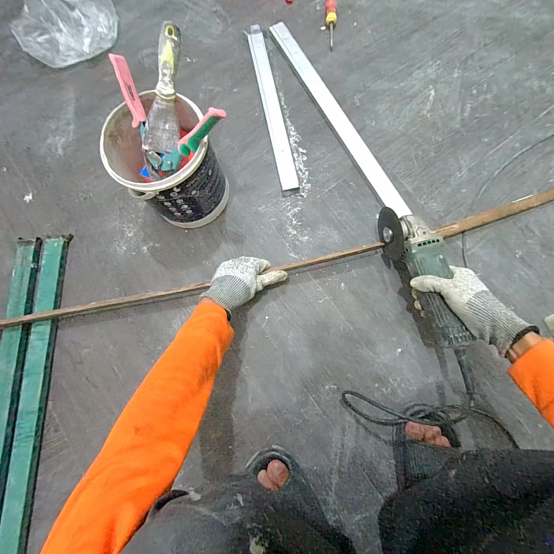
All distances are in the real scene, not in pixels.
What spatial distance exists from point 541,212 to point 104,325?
3.247 feet

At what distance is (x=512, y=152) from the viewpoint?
611 mm

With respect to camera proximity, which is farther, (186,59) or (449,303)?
(186,59)

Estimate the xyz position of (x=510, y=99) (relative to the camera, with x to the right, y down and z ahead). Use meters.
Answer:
(0.569, -0.431, 0.642)

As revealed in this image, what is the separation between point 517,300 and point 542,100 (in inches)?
19.62

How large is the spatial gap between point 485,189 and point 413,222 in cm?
27.1

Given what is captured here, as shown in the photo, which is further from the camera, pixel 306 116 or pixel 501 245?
pixel 306 116

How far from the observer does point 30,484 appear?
0.522 meters

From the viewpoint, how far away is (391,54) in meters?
0.675

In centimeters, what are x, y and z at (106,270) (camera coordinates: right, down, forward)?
(-38.9, -1.6, 60.1)

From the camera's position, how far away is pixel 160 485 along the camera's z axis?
22.9cm

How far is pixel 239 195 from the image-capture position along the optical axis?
60.8 centimetres

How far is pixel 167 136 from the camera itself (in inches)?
18.03

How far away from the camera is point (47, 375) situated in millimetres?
564

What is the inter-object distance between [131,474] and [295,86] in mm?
795

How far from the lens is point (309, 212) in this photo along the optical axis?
60.3 cm

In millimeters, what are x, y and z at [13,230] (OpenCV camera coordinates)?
(-602, -107, 603)

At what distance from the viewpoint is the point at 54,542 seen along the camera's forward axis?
195mm

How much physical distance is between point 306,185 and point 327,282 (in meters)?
0.233

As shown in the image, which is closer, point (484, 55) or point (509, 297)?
point (509, 297)

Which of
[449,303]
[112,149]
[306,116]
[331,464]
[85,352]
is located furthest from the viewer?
[306,116]

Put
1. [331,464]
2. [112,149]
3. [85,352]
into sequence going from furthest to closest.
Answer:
[85,352], [331,464], [112,149]

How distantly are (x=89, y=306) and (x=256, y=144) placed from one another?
520 mm
